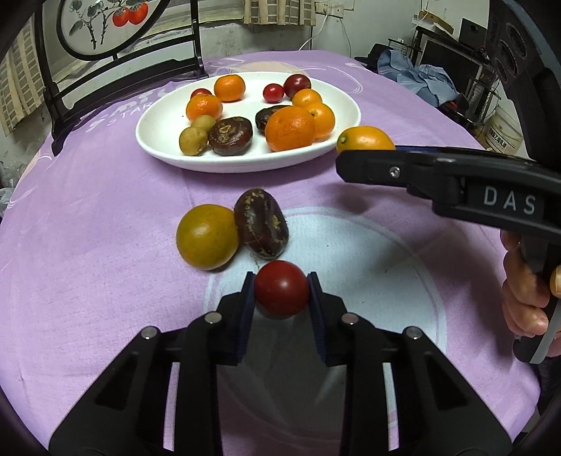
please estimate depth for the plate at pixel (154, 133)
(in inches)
7.8
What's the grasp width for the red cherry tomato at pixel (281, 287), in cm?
2.8
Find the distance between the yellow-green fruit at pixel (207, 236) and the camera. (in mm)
112
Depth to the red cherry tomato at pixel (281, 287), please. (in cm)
10.3
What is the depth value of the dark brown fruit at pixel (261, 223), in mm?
117
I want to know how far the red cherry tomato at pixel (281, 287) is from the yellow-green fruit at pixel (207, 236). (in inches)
1.9
